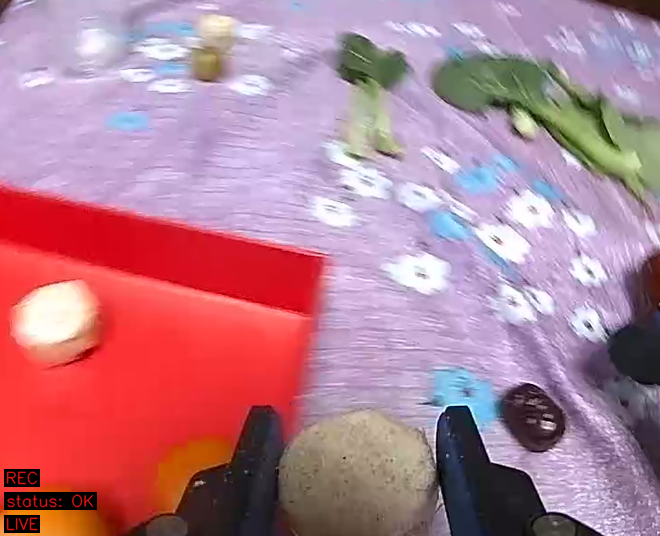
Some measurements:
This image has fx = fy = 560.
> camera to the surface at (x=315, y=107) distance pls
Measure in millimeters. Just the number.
330
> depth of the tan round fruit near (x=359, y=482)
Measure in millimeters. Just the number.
105
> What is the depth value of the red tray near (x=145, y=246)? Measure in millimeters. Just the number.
204
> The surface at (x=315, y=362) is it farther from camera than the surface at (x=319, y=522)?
Yes
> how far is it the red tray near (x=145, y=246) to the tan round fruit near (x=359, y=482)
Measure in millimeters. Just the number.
135
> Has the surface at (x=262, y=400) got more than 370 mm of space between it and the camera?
No
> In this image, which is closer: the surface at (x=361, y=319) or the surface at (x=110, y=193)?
surface at (x=361, y=319)
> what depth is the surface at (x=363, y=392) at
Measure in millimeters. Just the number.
198
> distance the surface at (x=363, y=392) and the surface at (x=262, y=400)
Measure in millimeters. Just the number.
37
